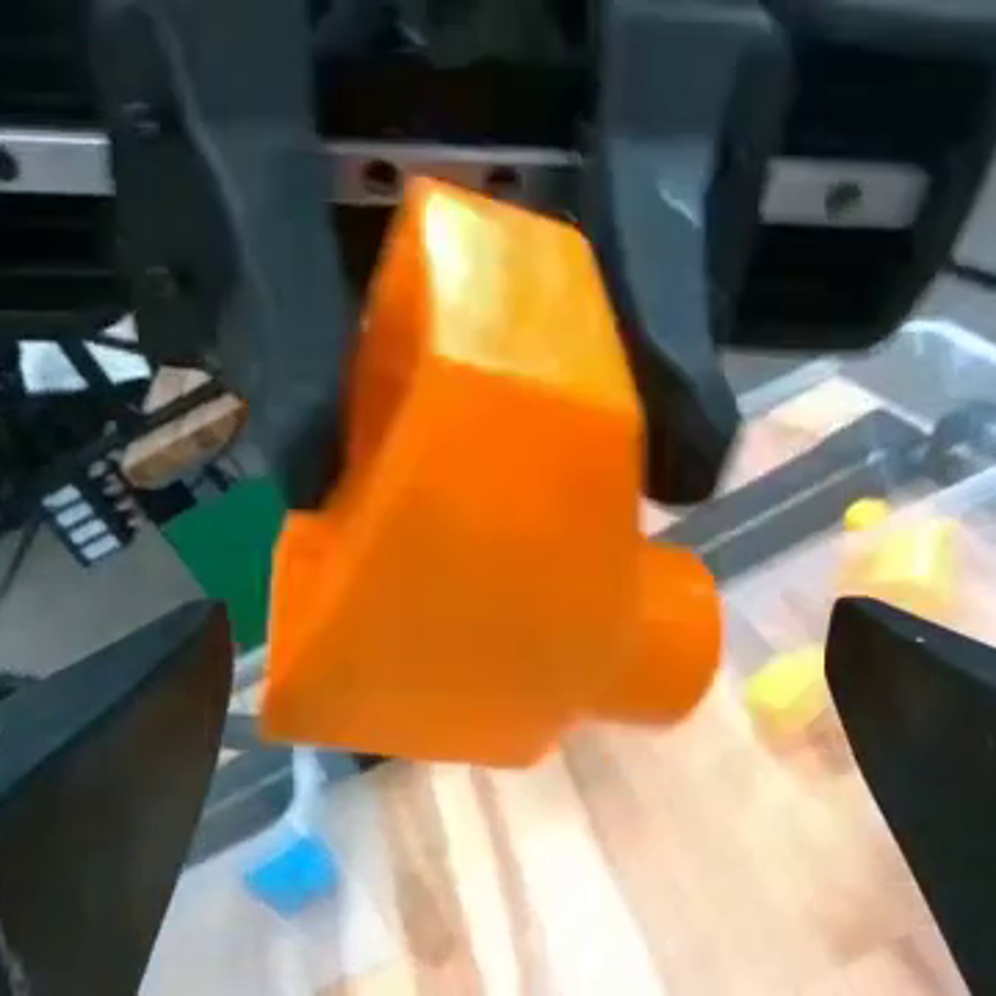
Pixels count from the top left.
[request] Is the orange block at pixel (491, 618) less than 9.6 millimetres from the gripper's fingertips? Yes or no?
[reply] no
